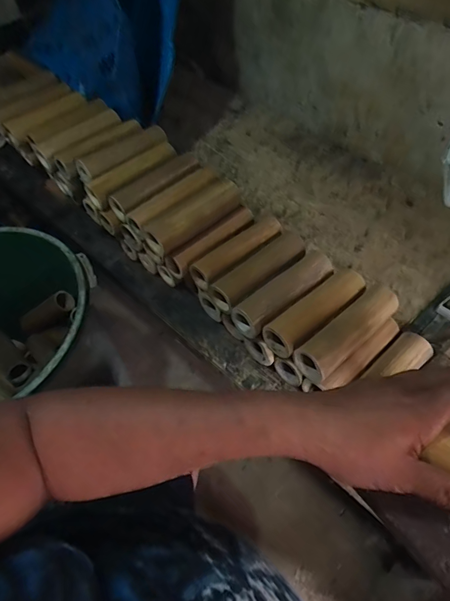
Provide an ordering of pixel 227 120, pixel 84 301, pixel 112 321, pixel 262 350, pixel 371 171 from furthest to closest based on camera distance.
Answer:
pixel 112 321 → pixel 227 120 → pixel 371 171 → pixel 84 301 → pixel 262 350

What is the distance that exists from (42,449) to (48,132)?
0.693m

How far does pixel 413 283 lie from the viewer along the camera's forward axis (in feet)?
2.387

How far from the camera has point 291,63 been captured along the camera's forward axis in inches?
38.82

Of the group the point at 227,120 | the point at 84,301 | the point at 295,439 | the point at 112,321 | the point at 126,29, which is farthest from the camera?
the point at 112,321

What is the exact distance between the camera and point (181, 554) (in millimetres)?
341

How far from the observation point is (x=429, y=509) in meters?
0.281

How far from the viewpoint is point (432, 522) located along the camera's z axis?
274 mm

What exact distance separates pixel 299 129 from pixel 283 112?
76 mm

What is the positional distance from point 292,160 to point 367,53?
267 mm

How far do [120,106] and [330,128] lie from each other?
53.8cm

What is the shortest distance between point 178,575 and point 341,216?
2.348ft

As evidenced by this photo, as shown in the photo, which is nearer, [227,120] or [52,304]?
[52,304]

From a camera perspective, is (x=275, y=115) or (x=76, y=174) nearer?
(x=76, y=174)

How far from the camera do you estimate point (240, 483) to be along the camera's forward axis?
39.30 inches

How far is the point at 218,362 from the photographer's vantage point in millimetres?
621

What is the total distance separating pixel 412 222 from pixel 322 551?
31.02 inches

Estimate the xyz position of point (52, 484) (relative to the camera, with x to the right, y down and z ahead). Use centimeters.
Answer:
(-13.3, 14.2, 29.3)

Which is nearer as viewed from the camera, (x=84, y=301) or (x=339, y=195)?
(x=84, y=301)

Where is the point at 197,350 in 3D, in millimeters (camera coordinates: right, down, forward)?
(-47, 85, 642)

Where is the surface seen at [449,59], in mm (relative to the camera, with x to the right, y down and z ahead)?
(438, -469, 743)

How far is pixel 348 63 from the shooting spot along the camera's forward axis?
88.0cm

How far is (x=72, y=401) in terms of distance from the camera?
12.26 inches
